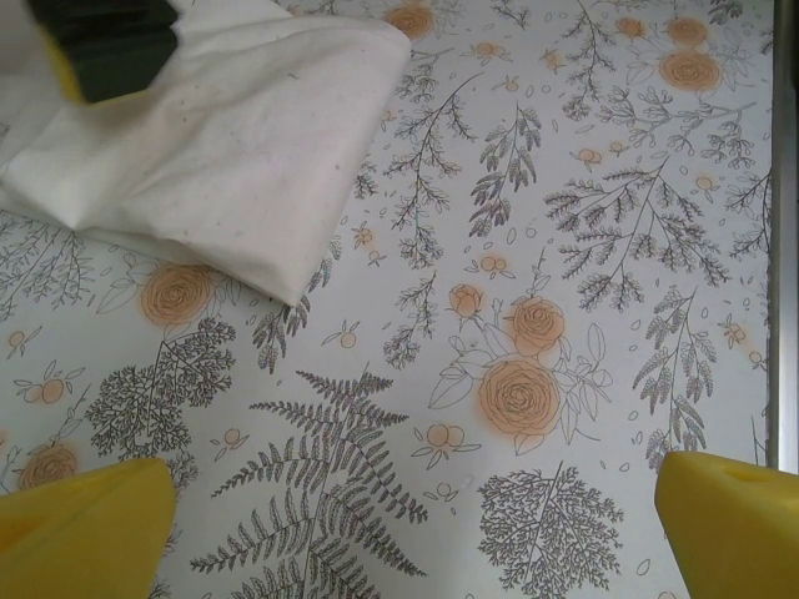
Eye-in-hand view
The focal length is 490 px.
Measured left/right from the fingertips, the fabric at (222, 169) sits 3.9 inches to the left.
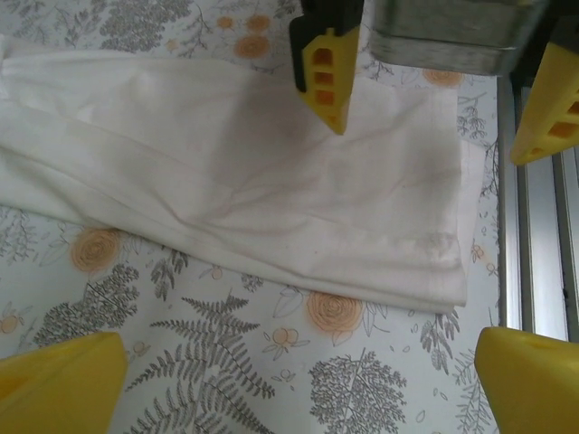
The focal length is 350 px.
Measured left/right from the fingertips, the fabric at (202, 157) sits 3.3 inches to the left.
